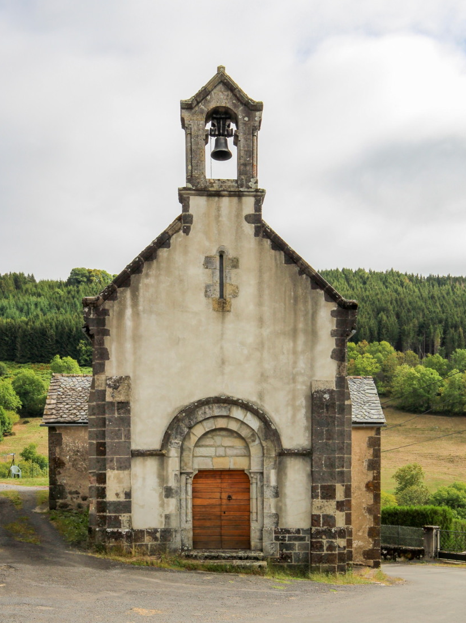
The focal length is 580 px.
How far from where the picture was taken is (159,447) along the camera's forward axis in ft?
42.1

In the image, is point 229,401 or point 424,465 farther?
point 424,465

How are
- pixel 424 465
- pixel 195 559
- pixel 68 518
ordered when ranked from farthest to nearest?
pixel 424 465, pixel 68 518, pixel 195 559

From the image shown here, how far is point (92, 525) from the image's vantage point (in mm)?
12808

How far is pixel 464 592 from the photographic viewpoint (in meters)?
13.5

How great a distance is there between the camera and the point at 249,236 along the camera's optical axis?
43.9 feet

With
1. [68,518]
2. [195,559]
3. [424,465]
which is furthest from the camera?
[424,465]

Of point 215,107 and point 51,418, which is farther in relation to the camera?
point 51,418

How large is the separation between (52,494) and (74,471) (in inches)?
38.1

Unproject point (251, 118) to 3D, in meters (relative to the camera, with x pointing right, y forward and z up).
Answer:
(0.42, 13.62, 4.50)

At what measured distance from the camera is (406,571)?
18759 millimetres

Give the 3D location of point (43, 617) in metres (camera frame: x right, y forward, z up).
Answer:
(-2.62, 8.04, -4.24)

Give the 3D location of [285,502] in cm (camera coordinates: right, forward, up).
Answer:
(116, 1294, -427)

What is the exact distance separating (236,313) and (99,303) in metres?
3.04

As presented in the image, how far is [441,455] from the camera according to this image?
69910mm

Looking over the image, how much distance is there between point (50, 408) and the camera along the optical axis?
1876 cm

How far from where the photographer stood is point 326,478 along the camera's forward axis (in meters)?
12.9

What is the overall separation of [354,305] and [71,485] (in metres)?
10.8

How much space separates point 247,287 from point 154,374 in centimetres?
287

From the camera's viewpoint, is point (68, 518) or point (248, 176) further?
point (68, 518)

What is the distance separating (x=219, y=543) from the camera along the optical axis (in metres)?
13.0

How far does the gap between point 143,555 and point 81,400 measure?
26.3ft

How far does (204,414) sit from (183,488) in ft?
5.55
